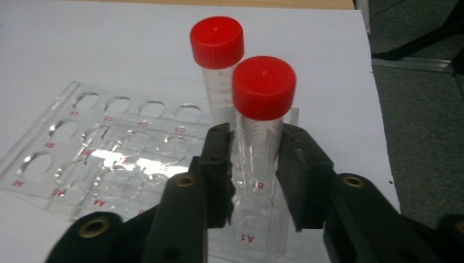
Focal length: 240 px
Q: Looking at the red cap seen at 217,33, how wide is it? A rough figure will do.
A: 2 centimeters
